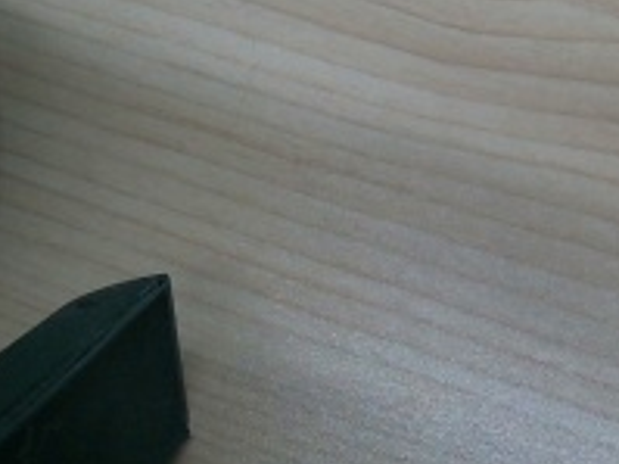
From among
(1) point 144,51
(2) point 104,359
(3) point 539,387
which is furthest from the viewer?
(1) point 144,51

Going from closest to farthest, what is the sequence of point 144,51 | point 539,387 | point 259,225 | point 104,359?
point 104,359, point 539,387, point 259,225, point 144,51

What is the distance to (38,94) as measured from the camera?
0.141 m

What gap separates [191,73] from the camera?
0.137m

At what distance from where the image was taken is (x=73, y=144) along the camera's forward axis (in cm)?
13.4

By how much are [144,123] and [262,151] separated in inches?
0.92

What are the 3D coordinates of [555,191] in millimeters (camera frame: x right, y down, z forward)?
(42, -7, 112)

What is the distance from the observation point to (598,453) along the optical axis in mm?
92

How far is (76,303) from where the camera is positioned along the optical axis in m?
0.082

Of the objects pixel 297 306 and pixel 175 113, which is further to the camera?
pixel 175 113

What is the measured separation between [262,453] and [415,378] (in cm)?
2.5

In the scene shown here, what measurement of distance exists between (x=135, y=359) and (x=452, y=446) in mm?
48

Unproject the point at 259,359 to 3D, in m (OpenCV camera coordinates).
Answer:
(-0.007, 0.020, 0.109)

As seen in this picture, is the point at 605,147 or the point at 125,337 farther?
the point at 605,147

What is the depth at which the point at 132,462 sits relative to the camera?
7.6 centimetres

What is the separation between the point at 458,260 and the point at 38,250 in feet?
0.233

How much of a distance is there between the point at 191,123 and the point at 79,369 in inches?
2.85

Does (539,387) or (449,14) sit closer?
(539,387)

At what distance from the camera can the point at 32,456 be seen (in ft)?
0.200

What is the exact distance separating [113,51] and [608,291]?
10.4cm

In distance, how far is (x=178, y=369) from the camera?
0.282 feet

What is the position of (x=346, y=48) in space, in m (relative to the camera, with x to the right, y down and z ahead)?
(0.008, -0.036, 0.133)

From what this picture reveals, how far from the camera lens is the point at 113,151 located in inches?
5.19
